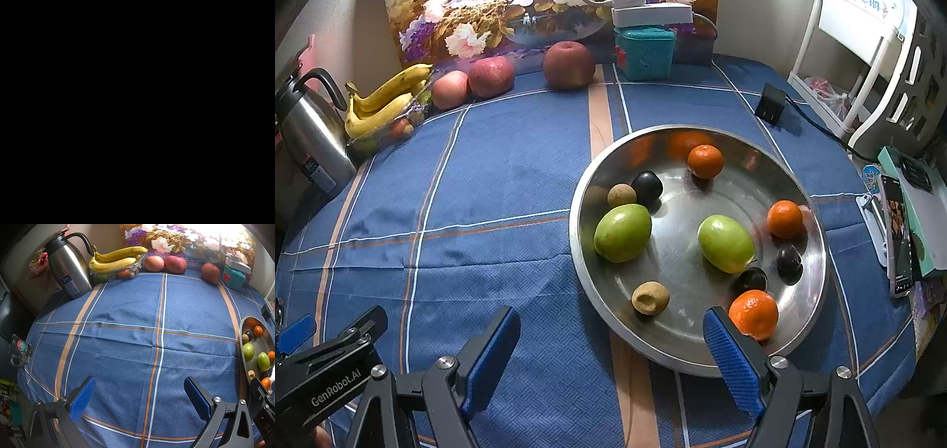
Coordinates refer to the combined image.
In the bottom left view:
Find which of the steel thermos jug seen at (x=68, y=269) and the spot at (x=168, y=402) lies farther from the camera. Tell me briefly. the steel thermos jug seen at (x=68, y=269)
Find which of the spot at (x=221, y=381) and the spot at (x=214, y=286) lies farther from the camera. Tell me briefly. the spot at (x=214, y=286)
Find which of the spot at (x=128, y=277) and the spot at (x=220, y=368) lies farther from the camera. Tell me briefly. the spot at (x=128, y=277)
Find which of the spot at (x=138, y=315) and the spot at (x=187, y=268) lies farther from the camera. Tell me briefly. the spot at (x=187, y=268)
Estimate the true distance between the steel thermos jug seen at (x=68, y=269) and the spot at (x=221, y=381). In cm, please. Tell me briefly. Close to 50.3 cm.
